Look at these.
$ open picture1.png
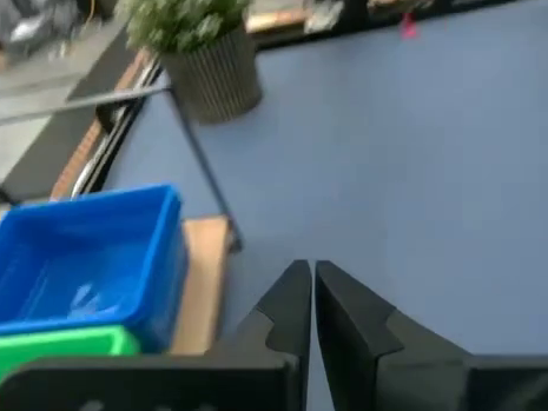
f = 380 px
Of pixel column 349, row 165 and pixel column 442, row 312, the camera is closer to pixel column 442, row 312.
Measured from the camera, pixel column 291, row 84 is 61.3 cm away.
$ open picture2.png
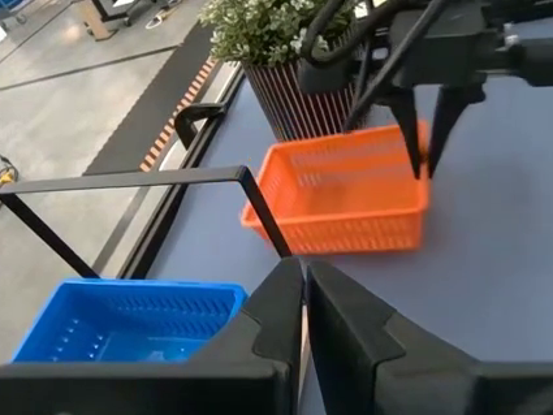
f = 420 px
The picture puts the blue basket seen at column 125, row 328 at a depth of 34.3 cm.
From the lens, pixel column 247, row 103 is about 62.6 cm away.
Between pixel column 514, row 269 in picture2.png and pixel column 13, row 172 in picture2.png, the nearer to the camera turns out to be pixel column 514, row 269 in picture2.png.
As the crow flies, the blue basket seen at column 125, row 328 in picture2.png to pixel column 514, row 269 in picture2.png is 31.5 cm.
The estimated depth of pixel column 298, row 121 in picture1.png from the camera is 53.8 cm.
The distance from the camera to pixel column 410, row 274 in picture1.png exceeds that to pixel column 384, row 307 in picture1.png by 26.8 cm.
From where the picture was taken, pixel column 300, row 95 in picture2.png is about 43.7 cm away.
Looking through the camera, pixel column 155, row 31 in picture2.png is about 326.2 cm away.
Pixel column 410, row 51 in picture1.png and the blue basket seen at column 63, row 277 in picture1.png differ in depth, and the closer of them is the blue basket seen at column 63, row 277 in picture1.png.
